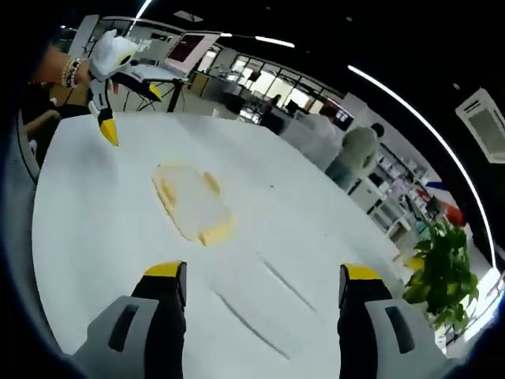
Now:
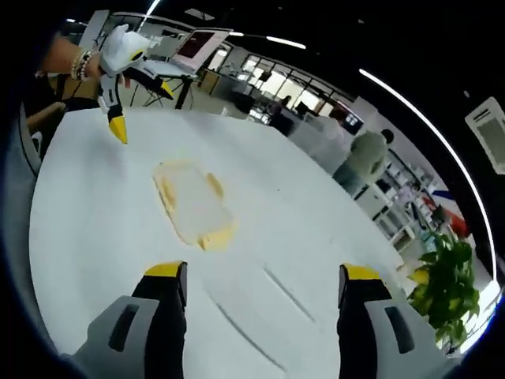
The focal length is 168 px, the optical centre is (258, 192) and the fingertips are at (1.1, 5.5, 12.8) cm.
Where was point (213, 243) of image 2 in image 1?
[213, 238]
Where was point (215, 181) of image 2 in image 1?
[212, 181]
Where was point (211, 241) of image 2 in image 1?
[211, 236]
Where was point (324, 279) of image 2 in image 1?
[324, 272]
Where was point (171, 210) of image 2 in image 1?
[171, 208]
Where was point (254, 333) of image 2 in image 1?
[257, 323]
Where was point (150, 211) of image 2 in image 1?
[149, 211]
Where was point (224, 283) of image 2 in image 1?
[225, 276]
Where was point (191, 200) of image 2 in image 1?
[190, 199]
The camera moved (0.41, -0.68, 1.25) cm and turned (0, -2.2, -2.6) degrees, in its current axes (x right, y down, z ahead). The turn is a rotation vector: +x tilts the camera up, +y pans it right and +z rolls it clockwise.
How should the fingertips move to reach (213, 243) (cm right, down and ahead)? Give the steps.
In image 1: (213, 238)
Lens distortion: small
With the camera's turn undone = (213, 238) rotated by (0, 2.2, 2.6) degrees = (218, 236)
Parallax in y = 236 − 243 = -7 px, too small to triangulate
Depth by eye ≈ 24.3 cm
Right of the camera ≈ -7.0 cm
Down from the camera ≈ 7.9 cm
Offset = (right, down, depth) − fingertips = (-7.0, 7.9, 24.3) − (1.1, 5.5, 12.8) = (-8.1, 2.4, 11.5) cm
Between the fingers? no
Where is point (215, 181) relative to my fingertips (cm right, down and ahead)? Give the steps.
In image 1: (212, 181)
Lens distortion: small
With the camera's turn undone = (212, 181) rotated by (0, 2.2, 2.6) degrees = (219, 179)
Parallax in x = 219 − 215 = 4 px, too small to triangulate
Depth by eye ≈ 31.1 cm
Right of the camera ≈ -8.4 cm
Down from the camera ≈ -2.0 cm
Offset = (right, down, depth) − fingertips = (-8.4, -2.0, 31.1) − (1.1, 5.5, 12.8) = (-9.5, -7.5, 18.3) cm
Between the fingers? no
